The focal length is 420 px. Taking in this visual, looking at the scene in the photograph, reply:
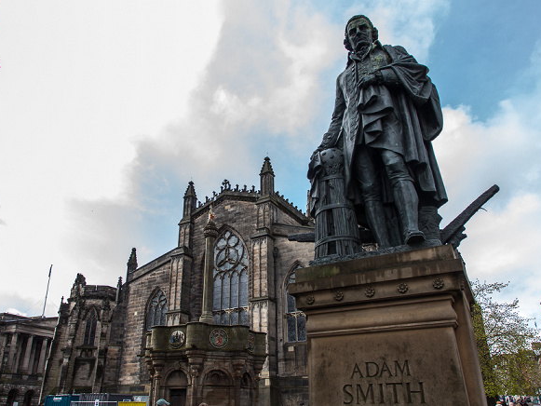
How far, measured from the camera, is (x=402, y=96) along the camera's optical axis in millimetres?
3518

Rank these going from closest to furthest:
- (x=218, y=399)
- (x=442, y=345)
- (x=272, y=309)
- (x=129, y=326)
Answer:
1. (x=442, y=345)
2. (x=218, y=399)
3. (x=272, y=309)
4. (x=129, y=326)

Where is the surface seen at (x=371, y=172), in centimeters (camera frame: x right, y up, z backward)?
(83, 25, -347)

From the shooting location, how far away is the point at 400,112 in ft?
11.5

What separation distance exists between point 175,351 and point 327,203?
13008 millimetres

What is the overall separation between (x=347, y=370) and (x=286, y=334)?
64.3 ft

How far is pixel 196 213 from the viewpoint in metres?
27.8

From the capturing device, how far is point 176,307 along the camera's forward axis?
24.5 metres

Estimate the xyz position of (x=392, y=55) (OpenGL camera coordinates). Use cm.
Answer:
(107, 130, -376)

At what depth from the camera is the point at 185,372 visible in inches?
572

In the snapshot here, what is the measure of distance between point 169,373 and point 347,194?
13.5 metres

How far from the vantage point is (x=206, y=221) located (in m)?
27.4

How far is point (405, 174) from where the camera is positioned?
3241 mm

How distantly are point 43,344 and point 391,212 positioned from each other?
5674 centimetres

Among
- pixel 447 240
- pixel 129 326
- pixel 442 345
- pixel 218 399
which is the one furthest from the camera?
pixel 129 326

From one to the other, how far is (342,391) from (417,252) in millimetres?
999

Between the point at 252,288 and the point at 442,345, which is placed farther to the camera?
the point at 252,288

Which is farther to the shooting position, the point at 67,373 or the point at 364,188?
the point at 67,373

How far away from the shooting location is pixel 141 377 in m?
24.6

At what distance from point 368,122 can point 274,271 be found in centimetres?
2008

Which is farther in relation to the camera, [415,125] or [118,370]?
[118,370]

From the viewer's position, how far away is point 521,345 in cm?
1940

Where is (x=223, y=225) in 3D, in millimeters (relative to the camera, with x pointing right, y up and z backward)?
(-2978, -1427, -26145)
